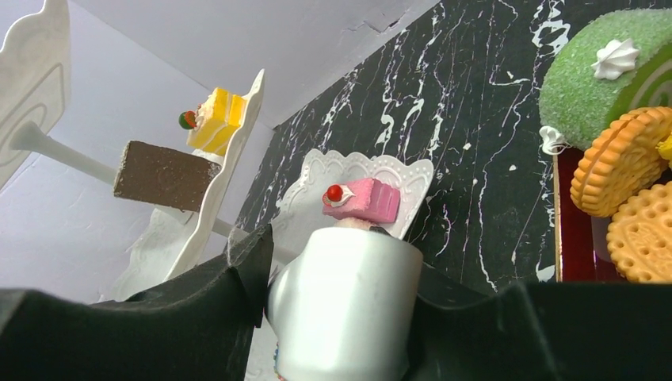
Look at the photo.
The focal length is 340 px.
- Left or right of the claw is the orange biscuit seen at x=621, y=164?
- Right
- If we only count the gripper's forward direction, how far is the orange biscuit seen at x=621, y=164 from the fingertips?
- 7 mm
